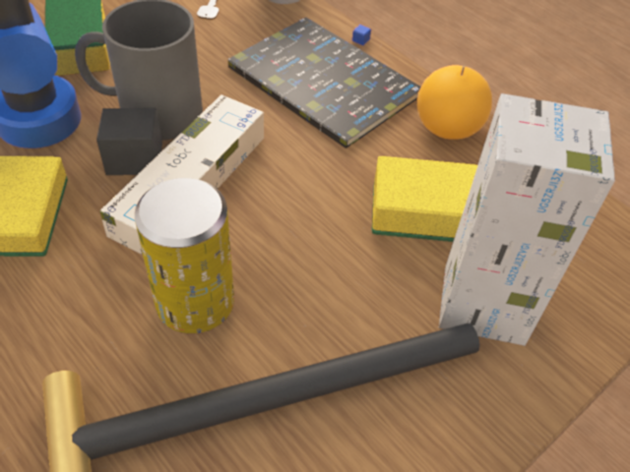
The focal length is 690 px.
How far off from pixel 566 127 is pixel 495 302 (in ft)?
0.500

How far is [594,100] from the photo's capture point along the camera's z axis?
1818 millimetres

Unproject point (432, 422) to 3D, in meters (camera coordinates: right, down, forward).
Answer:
(0.090, 0.143, 0.528)

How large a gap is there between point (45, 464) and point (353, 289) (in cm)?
27.7

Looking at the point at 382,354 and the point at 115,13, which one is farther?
the point at 115,13

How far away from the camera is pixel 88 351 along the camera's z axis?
554mm

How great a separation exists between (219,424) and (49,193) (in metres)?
0.267

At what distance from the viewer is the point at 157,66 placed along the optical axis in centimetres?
64.3

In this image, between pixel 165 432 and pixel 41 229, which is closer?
pixel 165 432

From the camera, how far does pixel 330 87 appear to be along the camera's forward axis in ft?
2.501

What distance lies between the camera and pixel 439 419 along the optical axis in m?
0.530

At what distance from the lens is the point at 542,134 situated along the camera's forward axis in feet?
1.464

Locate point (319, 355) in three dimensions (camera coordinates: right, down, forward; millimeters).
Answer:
(4, 97, 561)

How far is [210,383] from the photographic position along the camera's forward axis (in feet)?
1.775

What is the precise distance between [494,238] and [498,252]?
0.015 meters

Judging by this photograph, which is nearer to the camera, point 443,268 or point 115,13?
point 443,268

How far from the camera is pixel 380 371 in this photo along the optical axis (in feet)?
1.745

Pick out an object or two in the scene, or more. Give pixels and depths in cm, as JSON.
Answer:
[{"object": "hammer", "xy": [231, 401], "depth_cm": 50.5}, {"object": "sponge", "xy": [69, 29], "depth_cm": 76.1}]
